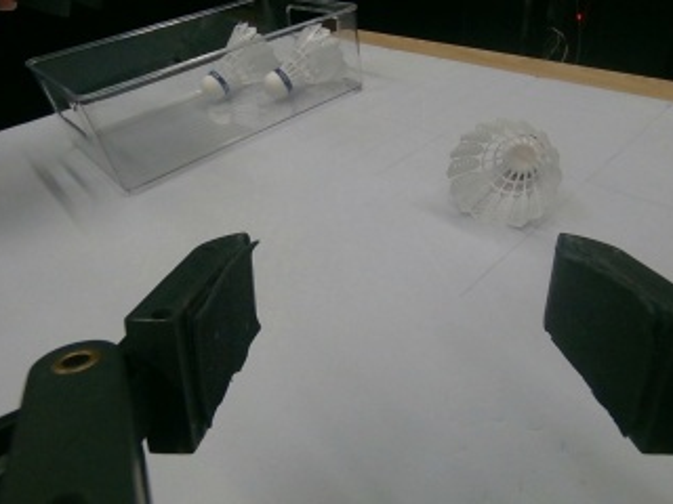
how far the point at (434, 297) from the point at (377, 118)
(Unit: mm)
221 mm
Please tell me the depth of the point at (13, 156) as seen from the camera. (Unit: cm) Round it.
44 cm
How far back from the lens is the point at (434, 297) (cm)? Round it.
23 cm
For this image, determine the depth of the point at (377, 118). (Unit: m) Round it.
0.40 m
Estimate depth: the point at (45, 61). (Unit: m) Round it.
0.39 m
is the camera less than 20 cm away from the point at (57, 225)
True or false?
false
